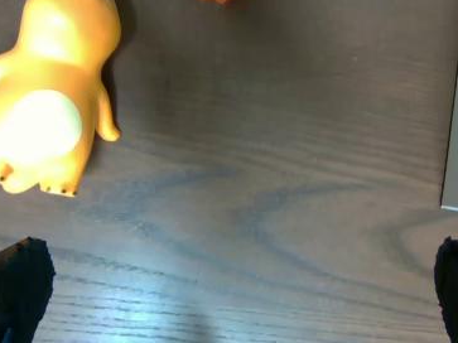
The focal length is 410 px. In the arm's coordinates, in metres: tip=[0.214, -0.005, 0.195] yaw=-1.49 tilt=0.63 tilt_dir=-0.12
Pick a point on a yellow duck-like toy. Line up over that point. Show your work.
Yellow duck-like toy: pixel (47, 110)
Spot straight below the gripper: (198, 207)
Error right in the picture: about -0.089 m
Error up in the picture: about 0.057 m
Picture right, in the arm's axes = (cos(yaw), sin(yaw)) = (cos(-1.49), sin(-1.49)) = (0.081, -0.997)
Picture up, in the arm's axes = (-sin(yaw), cos(yaw)) = (0.997, 0.081)
Move = error right * picture right + error up * picture up = -0.089 * (0.081, -0.997) + 0.057 * (0.997, 0.081) = (0.050, 0.093) m
Goal = tip + move = (0.214, -0.005) + (0.050, 0.093) = (0.264, 0.088) m
Distance to move = sqrt(0.050^2 + 0.093^2) = 0.106 m
Lined up to begin with (within 0.02 m)? 0.106 >= 0.02, so no
